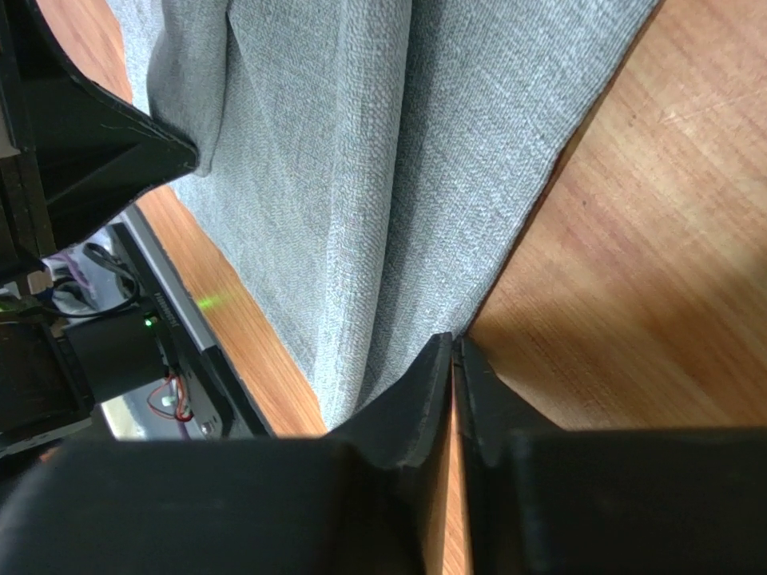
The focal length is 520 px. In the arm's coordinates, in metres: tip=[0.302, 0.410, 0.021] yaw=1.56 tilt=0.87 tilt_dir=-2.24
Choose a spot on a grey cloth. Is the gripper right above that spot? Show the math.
Grey cloth: at (377, 114)
Where the gripper would land: (464, 340)
Offset right in the picture ≈ -0.011 m
Offset up in the picture ≈ 0.064 m
Picture right, in the arm's axes = (cos(yaw), sin(yaw)) = (cos(1.56), sin(1.56)) = (0.011, 1.000)
Picture up, in the arm's axes = (-sin(yaw), cos(yaw)) = (-1.000, 0.011)
Move = offset right × picture right + offset up × picture up = -0.011 × (0.011, 1.000) + 0.064 × (-1.000, 0.011) = (-0.064, -0.010) m
New position = tip + move = (0.302, 0.410) + (-0.064, -0.010) = (0.238, 0.400) m
Distance to move = √((-0.064)² + (-0.010)²) = 0.065 m
Lined up (within 0.02 m)? 0.065 ≥ 0.02, so no
